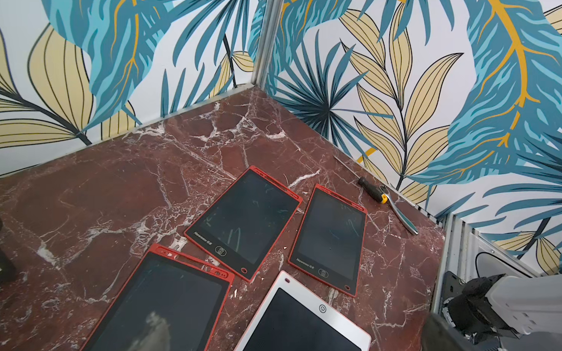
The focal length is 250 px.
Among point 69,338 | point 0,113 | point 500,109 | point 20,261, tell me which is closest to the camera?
point 69,338

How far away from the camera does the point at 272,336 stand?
1.278 feet

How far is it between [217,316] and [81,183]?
0.325 m

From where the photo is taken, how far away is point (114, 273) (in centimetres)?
39.1

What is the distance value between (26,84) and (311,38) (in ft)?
2.059

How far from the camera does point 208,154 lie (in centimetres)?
59.7

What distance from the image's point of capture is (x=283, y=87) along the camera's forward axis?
0.868 metres

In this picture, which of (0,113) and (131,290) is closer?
(131,290)

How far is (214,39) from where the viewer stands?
0.669 meters

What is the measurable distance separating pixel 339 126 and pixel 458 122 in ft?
1.054

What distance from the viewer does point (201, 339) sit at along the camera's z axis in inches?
14.36

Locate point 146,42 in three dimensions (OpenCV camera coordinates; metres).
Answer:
(-0.268, -0.249, 0.529)

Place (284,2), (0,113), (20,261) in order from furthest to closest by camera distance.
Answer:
(284,2)
(0,113)
(20,261)

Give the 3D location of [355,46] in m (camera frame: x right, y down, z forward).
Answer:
(0.200, -0.324, 0.678)

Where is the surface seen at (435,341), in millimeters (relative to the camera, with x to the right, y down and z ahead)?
(52, 53, 82)

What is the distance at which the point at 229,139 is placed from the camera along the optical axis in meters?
0.653

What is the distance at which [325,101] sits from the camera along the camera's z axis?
2.627 feet

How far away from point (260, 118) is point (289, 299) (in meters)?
0.481

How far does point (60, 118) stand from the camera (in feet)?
1.565

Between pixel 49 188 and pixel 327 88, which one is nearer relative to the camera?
pixel 49 188

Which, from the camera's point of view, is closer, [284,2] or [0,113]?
[0,113]

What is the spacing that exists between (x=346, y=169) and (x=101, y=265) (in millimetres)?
574

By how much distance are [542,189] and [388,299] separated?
458mm
